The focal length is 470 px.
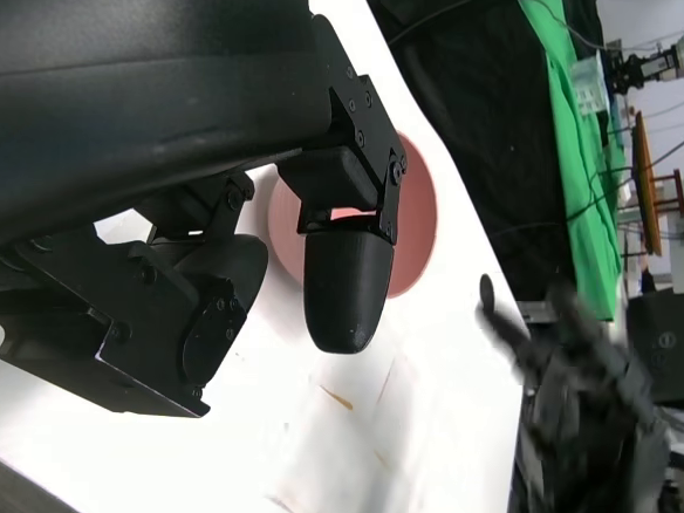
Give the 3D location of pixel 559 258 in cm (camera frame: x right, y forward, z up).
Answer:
(49.5, 105.6, -0.4)

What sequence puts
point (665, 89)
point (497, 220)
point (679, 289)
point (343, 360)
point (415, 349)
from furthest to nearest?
point (665, 89), point (679, 289), point (497, 220), point (415, 349), point (343, 360)

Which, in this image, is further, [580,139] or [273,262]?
[580,139]

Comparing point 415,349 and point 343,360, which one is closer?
point 343,360

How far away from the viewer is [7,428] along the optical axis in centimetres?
19.7

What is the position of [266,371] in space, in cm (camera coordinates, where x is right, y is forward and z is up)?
(-5.2, 32.2, -8.0)

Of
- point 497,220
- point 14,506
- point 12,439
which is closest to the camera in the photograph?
point 12,439

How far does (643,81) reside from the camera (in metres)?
1.10

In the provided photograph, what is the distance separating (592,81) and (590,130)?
135 mm

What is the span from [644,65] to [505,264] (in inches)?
22.54

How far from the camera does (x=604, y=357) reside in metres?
0.27

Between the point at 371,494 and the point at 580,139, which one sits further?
the point at 580,139

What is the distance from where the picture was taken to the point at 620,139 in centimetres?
129.3

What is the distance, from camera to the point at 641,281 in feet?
5.07

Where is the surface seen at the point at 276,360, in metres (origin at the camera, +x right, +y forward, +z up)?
(-0.046, 0.330, -0.074)

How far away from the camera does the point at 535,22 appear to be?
0.81 m

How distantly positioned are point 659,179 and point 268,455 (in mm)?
1254

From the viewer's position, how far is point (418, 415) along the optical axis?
47.9 centimetres

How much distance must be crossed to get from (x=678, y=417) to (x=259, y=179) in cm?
214.4

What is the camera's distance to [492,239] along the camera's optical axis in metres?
1.08

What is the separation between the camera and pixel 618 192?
1.29 meters

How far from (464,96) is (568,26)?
266 mm

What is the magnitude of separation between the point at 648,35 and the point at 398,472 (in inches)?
72.81
